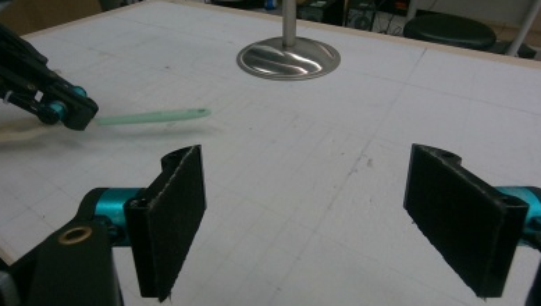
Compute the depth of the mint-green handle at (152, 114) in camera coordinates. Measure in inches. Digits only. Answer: 11.6
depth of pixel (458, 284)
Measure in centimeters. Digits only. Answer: 17.9
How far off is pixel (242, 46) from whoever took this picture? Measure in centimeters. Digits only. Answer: 47.5
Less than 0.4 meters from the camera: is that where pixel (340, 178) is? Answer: Yes
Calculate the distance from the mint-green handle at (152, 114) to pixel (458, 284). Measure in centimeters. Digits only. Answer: 28.2
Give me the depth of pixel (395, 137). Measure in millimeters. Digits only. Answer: 289
